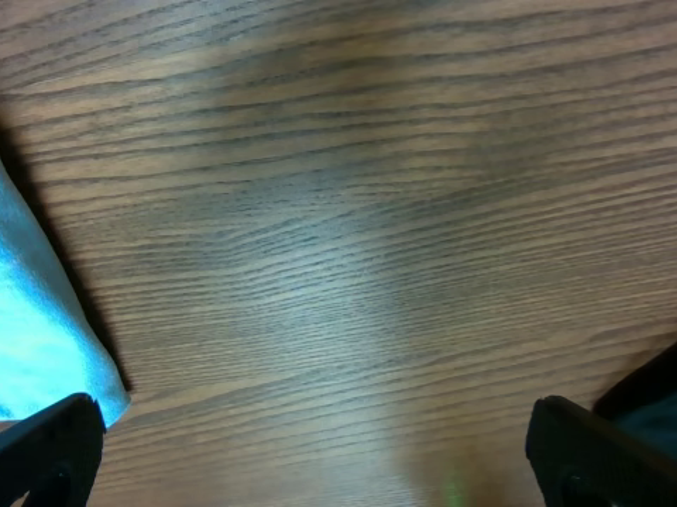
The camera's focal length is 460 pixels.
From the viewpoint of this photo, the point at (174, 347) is 0.230 meters away.
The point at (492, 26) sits 0.158 meters from the camera.
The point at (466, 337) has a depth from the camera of 0.233 meters.
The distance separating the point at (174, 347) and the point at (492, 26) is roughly 0.199 meters.
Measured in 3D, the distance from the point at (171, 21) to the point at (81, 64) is 0.037 meters.
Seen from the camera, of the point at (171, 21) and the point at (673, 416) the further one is the point at (673, 416).
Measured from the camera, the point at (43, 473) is 0.073 meters away.
